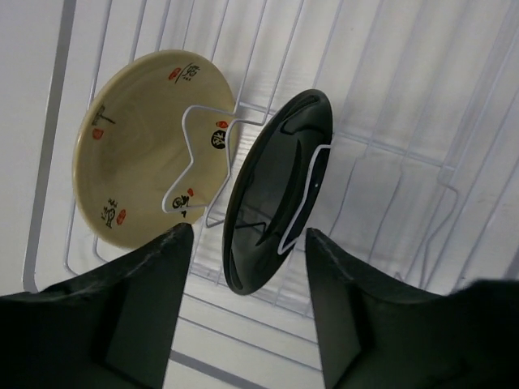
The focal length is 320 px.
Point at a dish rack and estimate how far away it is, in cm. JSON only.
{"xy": [418, 76], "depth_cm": 26.2}
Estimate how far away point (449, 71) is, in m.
0.257
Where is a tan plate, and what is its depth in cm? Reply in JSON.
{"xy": [130, 153], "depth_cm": 21.7}
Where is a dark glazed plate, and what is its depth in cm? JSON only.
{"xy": [269, 186], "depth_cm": 18.4}
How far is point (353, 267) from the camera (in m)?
0.093
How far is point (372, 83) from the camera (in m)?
0.269
